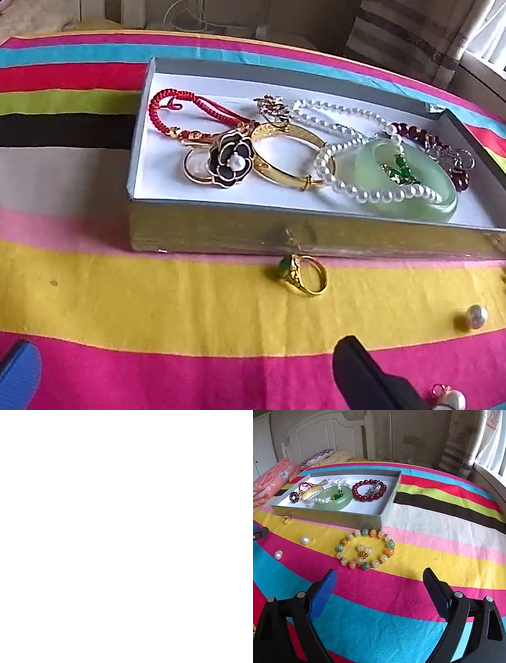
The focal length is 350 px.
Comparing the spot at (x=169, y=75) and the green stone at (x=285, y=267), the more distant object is the spot at (x=169, y=75).
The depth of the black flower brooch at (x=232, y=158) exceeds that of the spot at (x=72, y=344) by 69 millimeters.
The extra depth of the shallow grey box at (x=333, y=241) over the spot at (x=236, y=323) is 27 millimeters.
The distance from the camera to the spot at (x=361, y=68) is 446 millimeters.
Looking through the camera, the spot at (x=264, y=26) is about 937 millimeters away.
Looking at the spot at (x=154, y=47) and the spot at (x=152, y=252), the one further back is the spot at (x=154, y=47).
